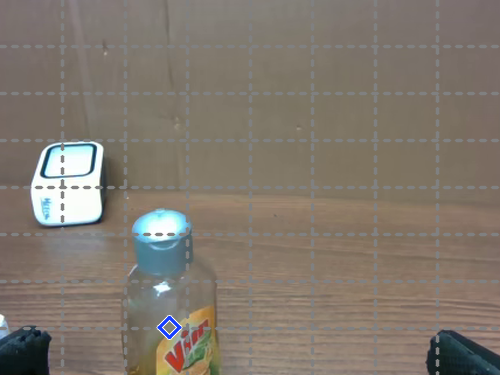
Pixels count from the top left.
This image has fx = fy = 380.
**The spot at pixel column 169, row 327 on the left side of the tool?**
yes

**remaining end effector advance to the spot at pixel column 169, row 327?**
88mm

